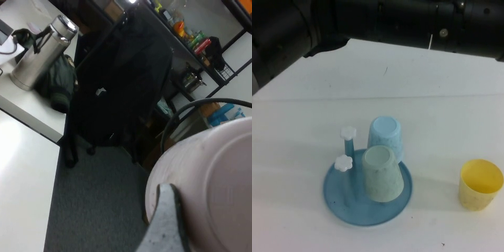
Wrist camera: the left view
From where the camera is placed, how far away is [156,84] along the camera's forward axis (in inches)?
52.48

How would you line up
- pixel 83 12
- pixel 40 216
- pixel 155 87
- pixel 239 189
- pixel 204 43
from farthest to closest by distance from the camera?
pixel 204 43 → pixel 83 12 → pixel 155 87 → pixel 40 216 → pixel 239 189

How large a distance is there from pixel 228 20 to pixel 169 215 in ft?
8.10

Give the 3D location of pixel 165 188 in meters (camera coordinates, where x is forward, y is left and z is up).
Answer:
(0.108, -0.014, -0.021)

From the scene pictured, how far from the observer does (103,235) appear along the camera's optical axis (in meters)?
1.63

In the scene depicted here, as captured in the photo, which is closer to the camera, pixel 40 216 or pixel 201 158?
pixel 201 158

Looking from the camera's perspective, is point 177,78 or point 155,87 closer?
point 155,87

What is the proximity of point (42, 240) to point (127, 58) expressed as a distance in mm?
928

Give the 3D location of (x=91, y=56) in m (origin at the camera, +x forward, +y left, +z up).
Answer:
(1.367, 0.149, 0.298)

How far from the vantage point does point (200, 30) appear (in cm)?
234.5

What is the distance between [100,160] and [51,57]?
138.1cm

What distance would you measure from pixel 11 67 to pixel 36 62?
11.8 centimetres

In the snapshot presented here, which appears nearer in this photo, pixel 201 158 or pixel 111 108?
pixel 201 158

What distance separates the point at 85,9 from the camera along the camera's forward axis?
1.99 metres

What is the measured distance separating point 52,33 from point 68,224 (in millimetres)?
1005

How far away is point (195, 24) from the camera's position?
2.33 meters

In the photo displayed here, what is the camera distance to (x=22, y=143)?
27.54 inches

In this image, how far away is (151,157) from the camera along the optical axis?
2.53 metres

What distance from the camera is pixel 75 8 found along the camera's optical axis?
199.1 cm

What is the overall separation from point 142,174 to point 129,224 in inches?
25.49

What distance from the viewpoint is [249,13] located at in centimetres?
206.2

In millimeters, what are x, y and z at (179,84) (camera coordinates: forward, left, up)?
(2430, -413, 317)

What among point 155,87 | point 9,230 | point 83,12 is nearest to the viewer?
point 9,230
